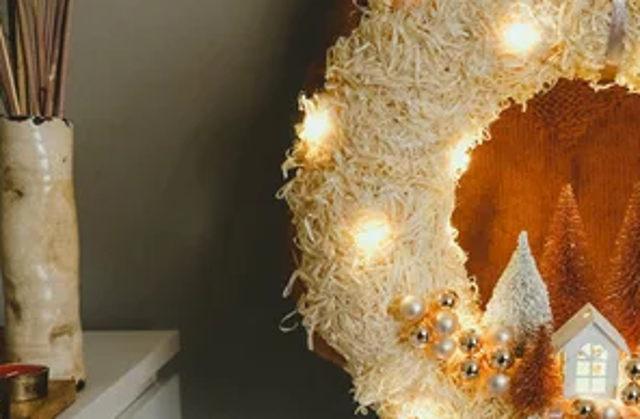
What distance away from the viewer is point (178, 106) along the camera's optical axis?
134 cm

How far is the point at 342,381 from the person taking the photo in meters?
1.35

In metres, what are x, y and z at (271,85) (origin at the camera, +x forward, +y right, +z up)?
(1.32, -0.07, 0.17)

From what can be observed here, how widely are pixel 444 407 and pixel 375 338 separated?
0.32ft

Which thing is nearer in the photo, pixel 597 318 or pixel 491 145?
pixel 597 318

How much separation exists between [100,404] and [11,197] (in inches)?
9.2

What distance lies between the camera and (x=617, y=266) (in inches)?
37.8

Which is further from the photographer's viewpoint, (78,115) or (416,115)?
(78,115)

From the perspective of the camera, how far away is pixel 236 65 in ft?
4.34

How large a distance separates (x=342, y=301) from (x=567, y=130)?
339 millimetres

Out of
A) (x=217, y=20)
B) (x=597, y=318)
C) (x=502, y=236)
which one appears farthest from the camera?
(x=217, y=20)

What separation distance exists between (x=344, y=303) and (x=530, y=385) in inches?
7.8

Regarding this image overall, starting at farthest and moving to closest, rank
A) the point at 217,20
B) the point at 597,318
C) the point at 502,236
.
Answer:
the point at 217,20 → the point at 502,236 → the point at 597,318

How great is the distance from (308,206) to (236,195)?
421 millimetres

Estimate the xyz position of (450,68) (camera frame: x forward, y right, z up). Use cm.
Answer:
(89, 12, 13)

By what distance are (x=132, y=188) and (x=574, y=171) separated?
2.07ft

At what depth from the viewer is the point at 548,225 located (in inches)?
40.4

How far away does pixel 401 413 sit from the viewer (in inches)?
35.9

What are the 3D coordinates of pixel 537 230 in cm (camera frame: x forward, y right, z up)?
(103, 24, -2)

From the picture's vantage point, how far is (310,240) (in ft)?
3.02

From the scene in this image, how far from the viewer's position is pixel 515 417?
35.3 inches

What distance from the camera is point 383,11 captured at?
0.93 meters

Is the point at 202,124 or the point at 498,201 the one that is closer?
the point at 498,201
